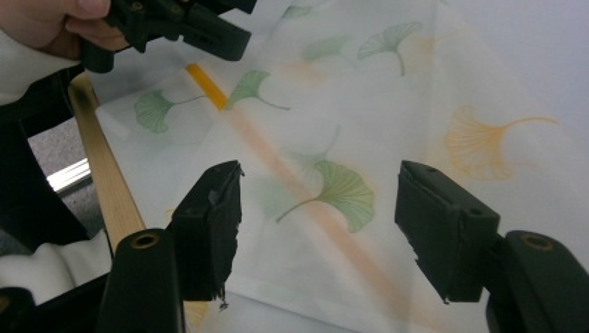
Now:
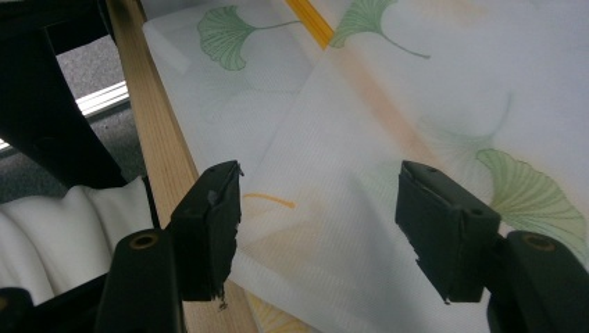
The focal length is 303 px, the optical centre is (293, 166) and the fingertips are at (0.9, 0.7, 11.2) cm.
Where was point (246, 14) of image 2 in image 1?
[169, 95]
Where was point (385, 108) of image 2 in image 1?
[259, 144]
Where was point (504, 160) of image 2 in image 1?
[331, 166]
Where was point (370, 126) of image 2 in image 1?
[249, 157]
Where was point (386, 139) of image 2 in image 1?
[259, 163]
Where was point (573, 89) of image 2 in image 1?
[375, 119]
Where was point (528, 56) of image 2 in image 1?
[351, 101]
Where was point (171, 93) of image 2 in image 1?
[117, 153]
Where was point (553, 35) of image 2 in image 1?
[367, 87]
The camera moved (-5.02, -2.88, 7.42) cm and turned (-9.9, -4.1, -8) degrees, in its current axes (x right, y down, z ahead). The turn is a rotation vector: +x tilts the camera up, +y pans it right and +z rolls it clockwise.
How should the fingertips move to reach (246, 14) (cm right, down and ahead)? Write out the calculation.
In image 1: (169, 95)
Lens distortion: small
With the camera's turn undone = (169, 95) rotated by (9.9, 4.1, 8) degrees = (202, 24)
Parallax in x = 202 − 246 = -44 px
Pixels from centre = 202 − 293 = -91 px
Depth = (focal length × move right − pixels from centre × move ahead) ÷ parallax = (303 × (-5.02) − (-91) × 7.42) ÷ (-44) = (-1521.06 − (-675.22)) ÷ (-44) = -845.84 ÷ (-44) = 19.2 cm
Right of the camera = (x − centre x) × depth ÷ focal length = (246 − 293) × 19.2 ÷ 303 = -3.0 cm
Down from the camera = (y − centre y) × depth ÷ focal length = (14 − 166) × 19.2 ÷ 303 = -9.6 cm
From the fingertips = (right, down, depth) − fingertips = (-3.0, -9.6, 19.2) − (0.9, 0.7, 11.2) = (-3.9, -10.3, 8.0) cm
If I closed now, would that point be between the fingertips? no
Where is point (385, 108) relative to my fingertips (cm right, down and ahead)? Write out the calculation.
In image 1: (259, 144)
Lens distortion: small
With the camera's turn undone = (259, 144) rotated by (9.9, 4.1, 8) degrees = (287, 87)
Parallax in x = 287 − 385 = -98 px
Pixels from centre = 287 − 293 = -6 px
Depth = (focal length × move right − pixels from centre × move ahead) ÷ parallax = (303 × (-5.02) − (-6) × 7.42) ÷ (-98) = (-1521.06 − (-44.52)) ÷ (-98) = -1476.54 ÷ (-98) = 15.1 cm
Right of the camera = (x − centre x) × depth ÷ focal length = (385 − 293) × 15.1 ÷ 303 = 4.6 cm
Down from the camera = (y − centre y) × depth ÷ focal length = (108 − 166) × 15.1 ÷ 303 = -2.9 cm
From the fingertips = (right, down, depth) − fingertips = (4.6, -2.9, 15.1) − (0.9, 0.7, 11.2) = (3.7, -3.6, 3.9) cm
If I closed now, would that point be between the fingertips? no
